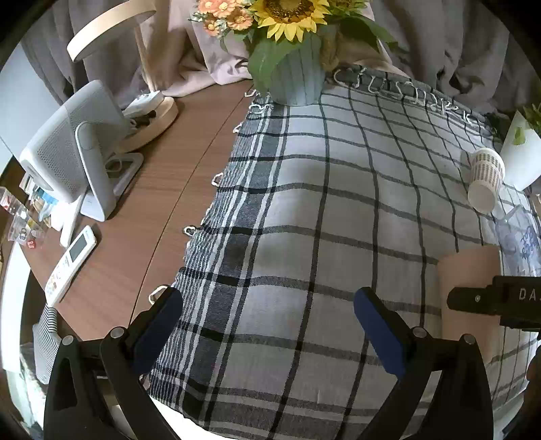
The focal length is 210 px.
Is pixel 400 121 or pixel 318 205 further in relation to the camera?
pixel 400 121

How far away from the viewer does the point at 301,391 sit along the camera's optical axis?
0.137 m

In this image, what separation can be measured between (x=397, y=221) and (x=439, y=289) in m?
0.092

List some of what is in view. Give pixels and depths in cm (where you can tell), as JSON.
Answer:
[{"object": "cloth", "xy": [304, 203], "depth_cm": 22.1}, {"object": "fan", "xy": [78, 152]}]

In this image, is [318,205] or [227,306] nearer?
[227,306]

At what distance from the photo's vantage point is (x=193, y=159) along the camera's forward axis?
0.292 meters

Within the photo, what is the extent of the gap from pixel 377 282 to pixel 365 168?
14.6 centimetres

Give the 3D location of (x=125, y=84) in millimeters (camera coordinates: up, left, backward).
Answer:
(469, 462, -427)

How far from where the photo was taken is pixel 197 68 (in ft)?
1.369

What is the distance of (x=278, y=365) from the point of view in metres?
0.151

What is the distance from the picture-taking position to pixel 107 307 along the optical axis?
19.2 cm

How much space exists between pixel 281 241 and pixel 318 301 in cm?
6.9

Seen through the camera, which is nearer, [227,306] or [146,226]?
[227,306]

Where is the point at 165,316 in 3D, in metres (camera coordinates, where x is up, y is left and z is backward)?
(-0.040, 0.048, -0.082)

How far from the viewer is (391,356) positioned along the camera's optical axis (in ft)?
0.197

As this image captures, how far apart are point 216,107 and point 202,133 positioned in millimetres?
95

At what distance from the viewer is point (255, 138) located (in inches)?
11.10

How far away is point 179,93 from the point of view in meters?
0.429
